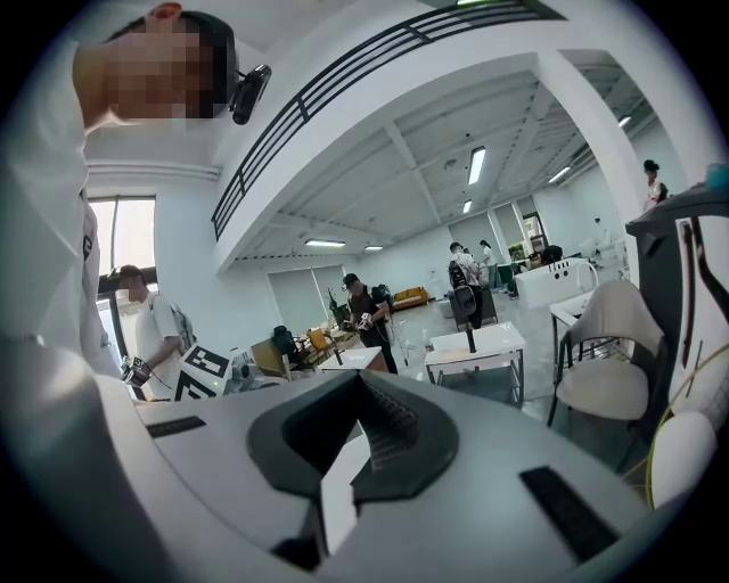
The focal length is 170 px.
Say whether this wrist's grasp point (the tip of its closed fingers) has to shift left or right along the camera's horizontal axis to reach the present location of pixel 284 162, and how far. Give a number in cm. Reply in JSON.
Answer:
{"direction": "left", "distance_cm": 82.8}

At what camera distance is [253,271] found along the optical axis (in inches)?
147.51

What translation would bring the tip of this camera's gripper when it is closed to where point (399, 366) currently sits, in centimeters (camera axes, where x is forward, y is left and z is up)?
(246.2, -58.5, -121.7)

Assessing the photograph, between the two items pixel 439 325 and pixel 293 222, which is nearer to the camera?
pixel 293 222

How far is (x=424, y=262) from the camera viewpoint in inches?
203.88

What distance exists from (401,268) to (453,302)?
2.569 m

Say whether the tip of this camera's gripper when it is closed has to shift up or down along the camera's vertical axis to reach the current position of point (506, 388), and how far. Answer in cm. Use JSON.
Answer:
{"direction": "down", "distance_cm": 69.0}

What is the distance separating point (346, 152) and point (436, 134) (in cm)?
115.9

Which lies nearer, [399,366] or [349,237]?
[399,366]

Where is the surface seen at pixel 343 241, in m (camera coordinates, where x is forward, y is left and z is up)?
(4.087, 0.473, 1.081)

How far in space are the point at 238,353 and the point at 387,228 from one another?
471.7cm

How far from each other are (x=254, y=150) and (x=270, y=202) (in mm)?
1344

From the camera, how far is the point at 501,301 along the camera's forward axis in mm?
3483

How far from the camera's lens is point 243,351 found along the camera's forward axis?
282.5 cm

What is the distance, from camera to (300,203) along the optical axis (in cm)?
237.3

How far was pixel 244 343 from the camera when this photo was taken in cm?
311.3

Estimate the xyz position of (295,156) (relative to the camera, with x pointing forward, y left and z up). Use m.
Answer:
(1.411, 0.669, 1.294)

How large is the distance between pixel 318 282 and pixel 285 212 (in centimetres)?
292.8

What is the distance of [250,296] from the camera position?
3.531 m

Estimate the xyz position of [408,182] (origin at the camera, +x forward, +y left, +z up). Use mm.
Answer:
(2651, -780, 1784)

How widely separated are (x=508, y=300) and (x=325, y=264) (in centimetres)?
520.2

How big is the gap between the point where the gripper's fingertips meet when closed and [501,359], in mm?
1313

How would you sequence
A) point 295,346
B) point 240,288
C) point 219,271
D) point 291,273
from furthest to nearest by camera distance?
point 291,273
point 295,346
point 240,288
point 219,271

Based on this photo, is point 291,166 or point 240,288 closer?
point 291,166

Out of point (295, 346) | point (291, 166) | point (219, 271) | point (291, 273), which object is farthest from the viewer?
point (291, 273)

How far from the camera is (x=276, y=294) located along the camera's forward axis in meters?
4.143

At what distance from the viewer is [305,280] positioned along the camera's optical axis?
5.048 meters
